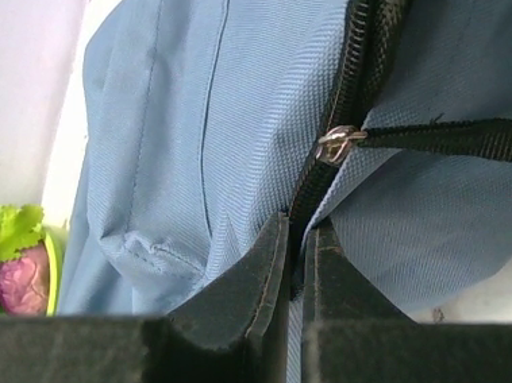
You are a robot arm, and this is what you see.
how far left-right is the bag near (250, 95) relative to the hand
Report lengths in mm.
I'd say 22 millimetres left.
how much further forward from fingertips to the bag near (250, 95)
Report lengths in mm.
Looks like 67 millimetres.
